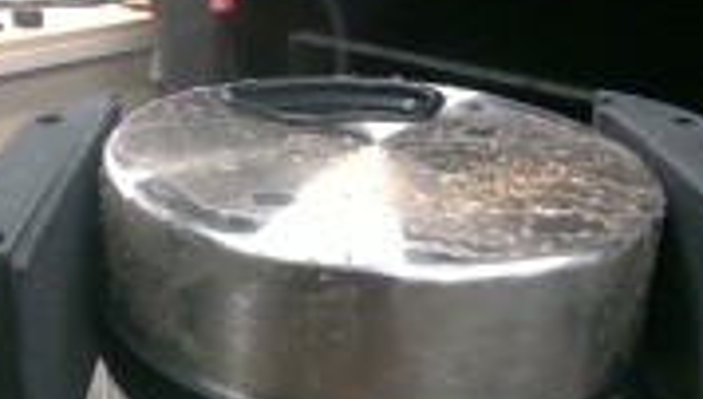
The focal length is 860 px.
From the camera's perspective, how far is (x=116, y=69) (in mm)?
1849

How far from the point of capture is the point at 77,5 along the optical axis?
193.6cm

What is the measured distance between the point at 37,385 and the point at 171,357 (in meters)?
0.012

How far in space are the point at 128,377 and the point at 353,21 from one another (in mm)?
1570

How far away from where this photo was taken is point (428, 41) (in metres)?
1.518

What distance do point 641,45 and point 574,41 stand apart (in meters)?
0.104

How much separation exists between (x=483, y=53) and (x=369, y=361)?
1.419m

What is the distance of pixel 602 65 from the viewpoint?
1.320 metres

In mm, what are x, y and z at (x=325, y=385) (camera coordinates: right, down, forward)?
(-2, 15, 73)

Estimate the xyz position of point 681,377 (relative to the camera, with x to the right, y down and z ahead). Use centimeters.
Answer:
(3.3, 1.7, 9.2)

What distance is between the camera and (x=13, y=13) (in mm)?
1787

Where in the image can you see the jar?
(381, 235)

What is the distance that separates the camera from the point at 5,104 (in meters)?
1.666

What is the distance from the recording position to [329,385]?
73 millimetres

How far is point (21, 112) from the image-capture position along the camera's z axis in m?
1.699
